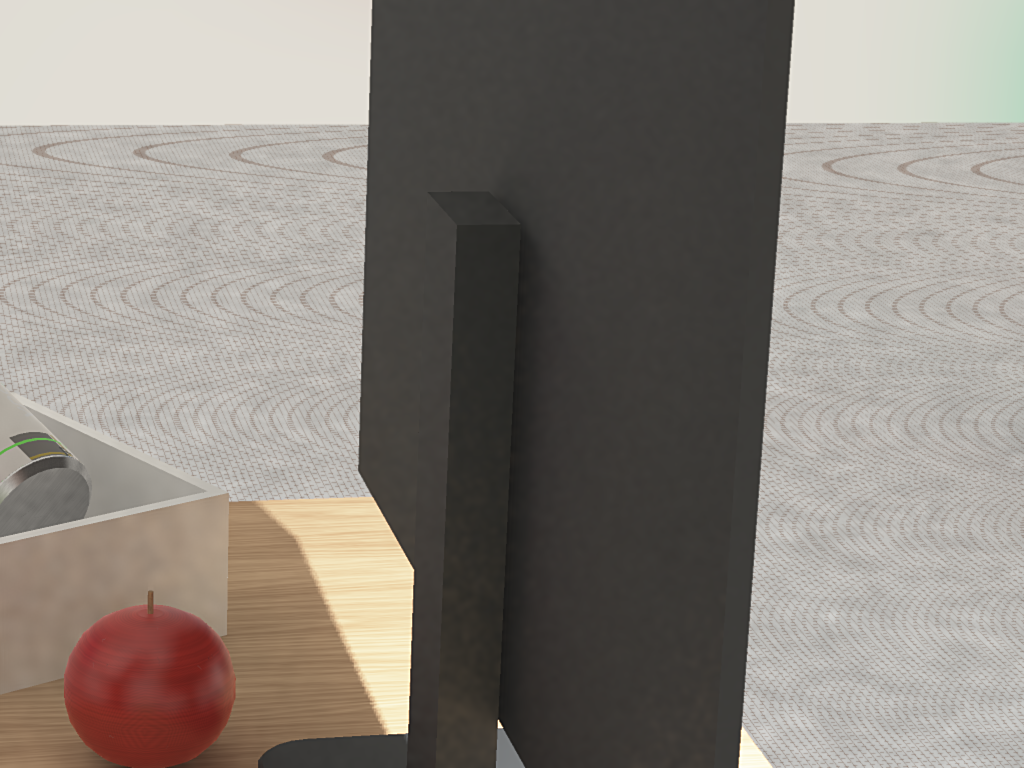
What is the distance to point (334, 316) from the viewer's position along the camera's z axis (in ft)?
14.720

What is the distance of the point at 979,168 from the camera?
578.2cm

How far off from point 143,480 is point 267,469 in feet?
7.632

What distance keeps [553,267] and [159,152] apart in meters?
4.627

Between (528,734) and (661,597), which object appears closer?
(661,597)

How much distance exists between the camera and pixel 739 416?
0.826 meters

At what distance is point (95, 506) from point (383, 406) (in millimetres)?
194

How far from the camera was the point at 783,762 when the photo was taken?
291.9 cm

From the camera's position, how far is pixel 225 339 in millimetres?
4333

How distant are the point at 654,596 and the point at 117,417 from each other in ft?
10.098

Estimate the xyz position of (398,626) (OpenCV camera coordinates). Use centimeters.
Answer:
(-5.7, 12.3, 142.6)

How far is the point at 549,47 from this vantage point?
1.031 metres

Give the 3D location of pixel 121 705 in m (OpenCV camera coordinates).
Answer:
(-0.168, 0.138, 1.214)

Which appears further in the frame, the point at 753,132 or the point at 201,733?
the point at 201,733

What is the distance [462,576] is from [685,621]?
0.786 ft

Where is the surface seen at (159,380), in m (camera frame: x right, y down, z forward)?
(-0.514, -0.005, 4.113)

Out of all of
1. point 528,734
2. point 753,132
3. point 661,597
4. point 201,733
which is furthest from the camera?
point 201,733

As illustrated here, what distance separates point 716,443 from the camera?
84.8cm

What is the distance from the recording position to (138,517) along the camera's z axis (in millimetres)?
1350

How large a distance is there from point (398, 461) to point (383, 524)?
24.7 centimetres

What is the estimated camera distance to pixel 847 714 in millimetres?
3047

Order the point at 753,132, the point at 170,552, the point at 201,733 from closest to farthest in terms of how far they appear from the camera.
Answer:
the point at 753,132 < the point at 201,733 < the point at 170,552

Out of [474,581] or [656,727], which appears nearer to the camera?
[656,727]
